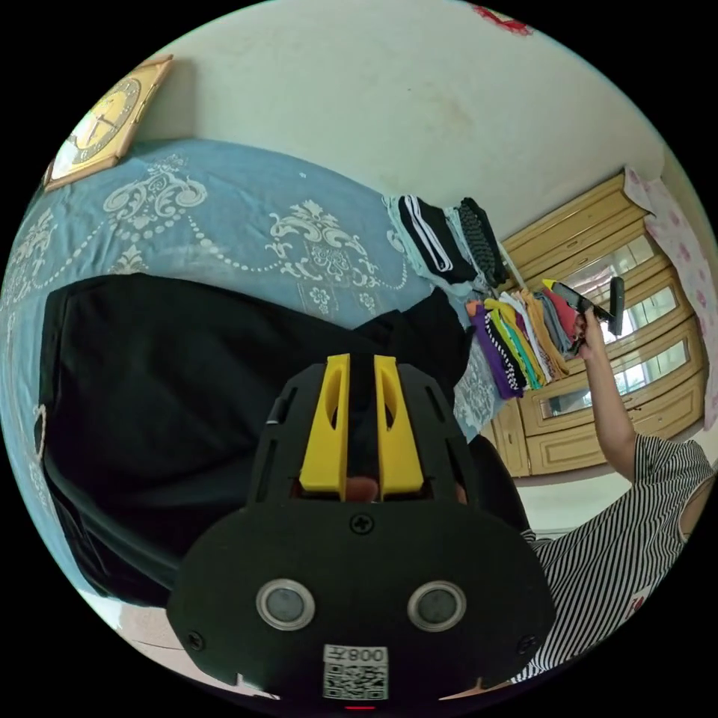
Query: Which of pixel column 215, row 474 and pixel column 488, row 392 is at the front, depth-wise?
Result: Pixel column 215, row 474
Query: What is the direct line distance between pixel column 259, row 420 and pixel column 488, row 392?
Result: 89.4 centimetres
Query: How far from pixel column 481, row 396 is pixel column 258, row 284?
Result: 84.3 centimetres
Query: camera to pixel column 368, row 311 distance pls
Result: 53.0 centimetres
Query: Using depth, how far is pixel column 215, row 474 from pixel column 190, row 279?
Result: 32.9 centimetres
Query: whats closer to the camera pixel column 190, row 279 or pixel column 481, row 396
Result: Pixel column 190, row 279
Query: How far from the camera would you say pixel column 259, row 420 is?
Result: 25.3 centimetres
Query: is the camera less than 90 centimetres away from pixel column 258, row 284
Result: Yes
